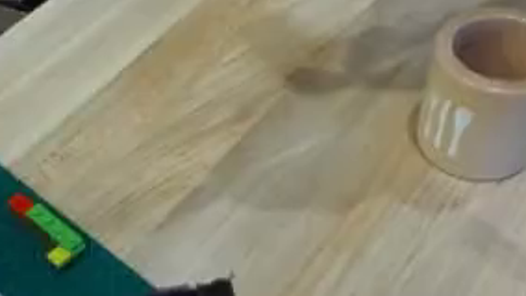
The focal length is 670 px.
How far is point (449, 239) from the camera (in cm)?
31.0
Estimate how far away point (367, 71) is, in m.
0.377
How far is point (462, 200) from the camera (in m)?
0.322
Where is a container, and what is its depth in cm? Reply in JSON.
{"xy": [495, 91], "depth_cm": 28.3}
